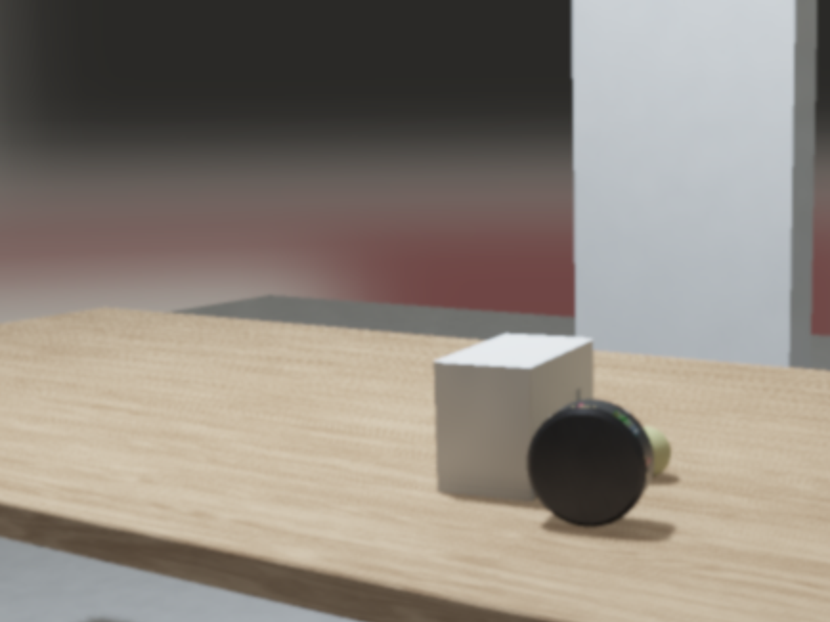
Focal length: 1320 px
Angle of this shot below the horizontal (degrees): 8 deg
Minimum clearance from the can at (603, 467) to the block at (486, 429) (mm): 26 millimetres
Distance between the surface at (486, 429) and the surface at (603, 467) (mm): 119 millimetres
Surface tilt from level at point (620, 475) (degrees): 90 deg
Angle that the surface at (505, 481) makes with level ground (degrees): 90 deg
